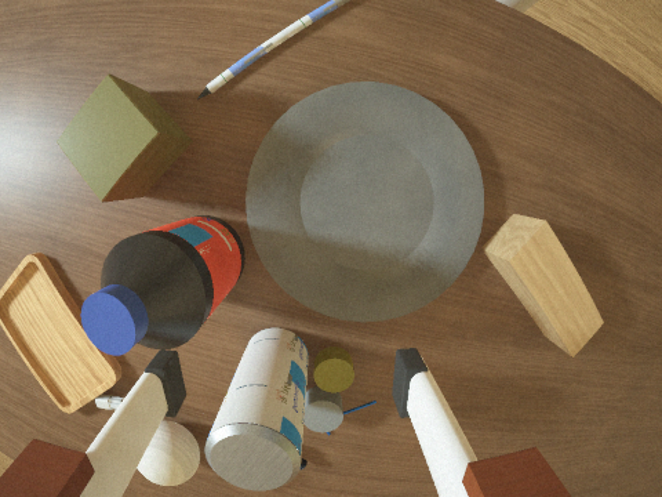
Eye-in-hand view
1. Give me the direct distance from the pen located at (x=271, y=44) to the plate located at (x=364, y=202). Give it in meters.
~0.143m
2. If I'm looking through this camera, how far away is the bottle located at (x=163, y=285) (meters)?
~0.157m
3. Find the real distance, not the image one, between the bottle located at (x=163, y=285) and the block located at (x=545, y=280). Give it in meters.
~0.256m
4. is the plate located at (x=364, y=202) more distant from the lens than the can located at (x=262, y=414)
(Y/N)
Y
